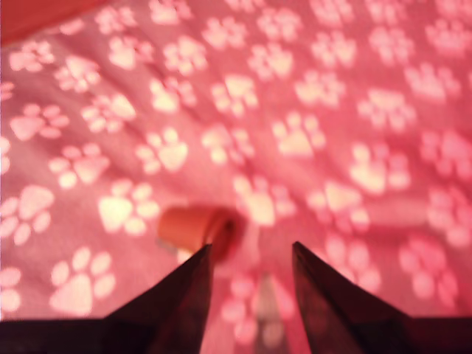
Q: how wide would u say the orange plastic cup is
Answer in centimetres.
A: 2.3 centimeters.
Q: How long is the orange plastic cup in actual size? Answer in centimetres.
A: 3.8 centimeters.
